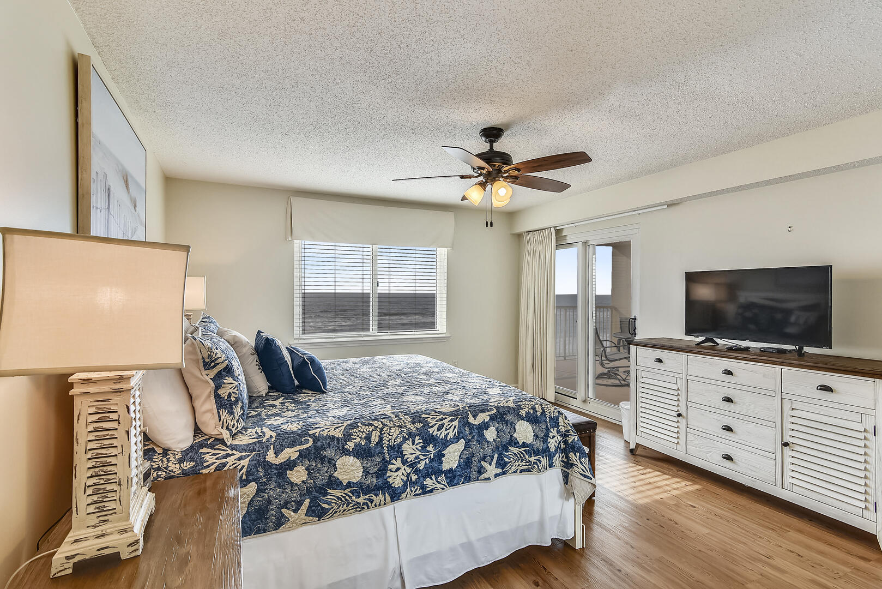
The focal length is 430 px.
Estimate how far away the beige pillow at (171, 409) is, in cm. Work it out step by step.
Edges: (165, 369), (170, 449)
Real size ≈ 32.5 cm
Size in the image = √((170 − 165)² + (449 − 369)²) = 80 px
Distance = focal length × real size / size in the image = 430 × 32.5 / 80 = 174.7 cm
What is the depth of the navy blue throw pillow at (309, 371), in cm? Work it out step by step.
Edges: (287, 346), (327, 392)
Real size ≈ 37.5 cm
Size in the image = √((327 − 287)² + (392 − 346)²) = 61 px
Distance = focal length × real size / size in the image = 430 × 37.5 / 61 = 264.3 cm
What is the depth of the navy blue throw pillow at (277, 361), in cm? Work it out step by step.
Edges: (263, 331), (286, 393)
Real size ≈ 39.0 cm
Size in the image = √((286 − 263)² + (393 − 331)²) = 66 px
Distance = focal length × real size / size in the image = 430 × 39.0 / 66 = 254.1 cm
